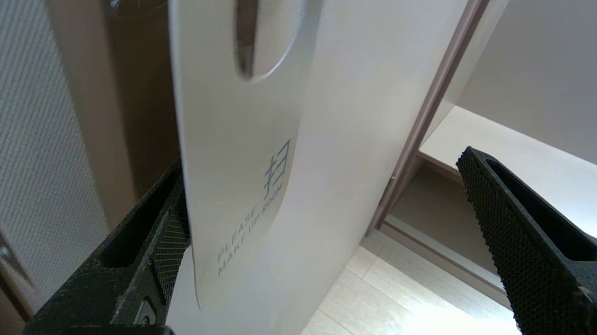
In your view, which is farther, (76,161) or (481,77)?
(481,77)

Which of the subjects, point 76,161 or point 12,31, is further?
point 76,161

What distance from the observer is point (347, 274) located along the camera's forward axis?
1062mm

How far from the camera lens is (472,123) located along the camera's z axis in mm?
1178

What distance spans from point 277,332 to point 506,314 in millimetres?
797

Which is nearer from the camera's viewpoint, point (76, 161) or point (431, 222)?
point (76, 161)

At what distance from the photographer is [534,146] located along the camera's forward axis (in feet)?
3.654

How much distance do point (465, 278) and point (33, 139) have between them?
4.010ft

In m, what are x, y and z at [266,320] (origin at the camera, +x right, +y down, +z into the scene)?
(-0.052, 0.249, 0.546)

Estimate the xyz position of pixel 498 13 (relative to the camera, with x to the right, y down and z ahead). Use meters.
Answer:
(0.583, -0.449, 0.990)

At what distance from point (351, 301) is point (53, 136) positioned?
3.291 feet

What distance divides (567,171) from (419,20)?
885 mm

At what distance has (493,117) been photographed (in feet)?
3.888

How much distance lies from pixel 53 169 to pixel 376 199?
3.136 ft

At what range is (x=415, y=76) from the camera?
0.665 meters

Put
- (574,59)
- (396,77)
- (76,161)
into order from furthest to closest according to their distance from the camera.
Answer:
(574,59), (396,77), (76,161)

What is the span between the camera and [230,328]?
16.21 inches

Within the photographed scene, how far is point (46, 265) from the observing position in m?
0.154

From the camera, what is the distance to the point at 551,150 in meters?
1.106

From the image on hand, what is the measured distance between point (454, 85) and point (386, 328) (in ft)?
2.449

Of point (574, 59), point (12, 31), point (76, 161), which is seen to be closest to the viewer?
point (12, 31)

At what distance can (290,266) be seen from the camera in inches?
20.35

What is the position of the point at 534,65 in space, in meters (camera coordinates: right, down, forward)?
(0.736, -0.320, 1.052)
